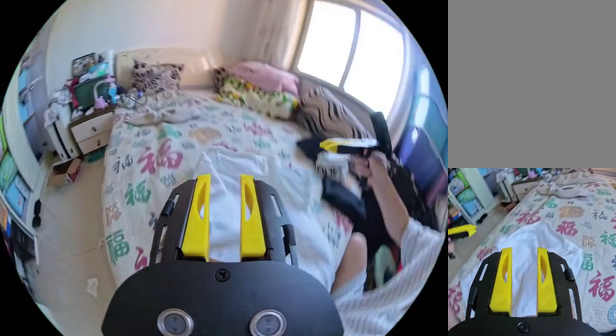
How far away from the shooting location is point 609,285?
31.7 centimetres

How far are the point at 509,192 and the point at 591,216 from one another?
174.5cm

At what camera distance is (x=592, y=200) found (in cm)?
69.2

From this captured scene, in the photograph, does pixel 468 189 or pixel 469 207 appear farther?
pixel 469 207

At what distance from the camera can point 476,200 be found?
1.902 meters

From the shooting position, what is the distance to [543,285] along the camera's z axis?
0.242 feet

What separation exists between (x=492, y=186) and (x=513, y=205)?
4.085 ft

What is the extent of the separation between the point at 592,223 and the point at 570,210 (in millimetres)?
203

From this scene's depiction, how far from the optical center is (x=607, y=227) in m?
0.480

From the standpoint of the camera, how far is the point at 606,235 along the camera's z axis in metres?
0.451

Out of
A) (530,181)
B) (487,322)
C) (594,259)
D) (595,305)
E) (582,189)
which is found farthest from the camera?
(530,181)

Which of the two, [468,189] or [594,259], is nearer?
[594,259]

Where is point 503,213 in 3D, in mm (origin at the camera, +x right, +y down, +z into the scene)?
(-603, -804, 1930)

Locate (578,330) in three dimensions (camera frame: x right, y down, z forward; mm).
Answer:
(28, 45, 43)

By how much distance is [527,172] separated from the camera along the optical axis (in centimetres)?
140.1

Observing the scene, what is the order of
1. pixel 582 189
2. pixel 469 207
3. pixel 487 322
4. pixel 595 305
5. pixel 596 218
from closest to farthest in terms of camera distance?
pixel 487 322 < pixel 595 305 < pixel 596 218 < pixel 582 189 < pixel 469 207

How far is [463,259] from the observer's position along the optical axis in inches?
55.57

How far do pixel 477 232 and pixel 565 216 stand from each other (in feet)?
5.726

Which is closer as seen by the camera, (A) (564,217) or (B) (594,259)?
(B) (594,259)

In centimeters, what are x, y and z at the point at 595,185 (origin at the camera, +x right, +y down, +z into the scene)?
(73.2, -73.4, 84.1)

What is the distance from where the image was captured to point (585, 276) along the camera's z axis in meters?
0.372

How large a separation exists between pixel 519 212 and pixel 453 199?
167.7 cm

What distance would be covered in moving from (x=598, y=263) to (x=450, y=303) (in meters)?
0.831
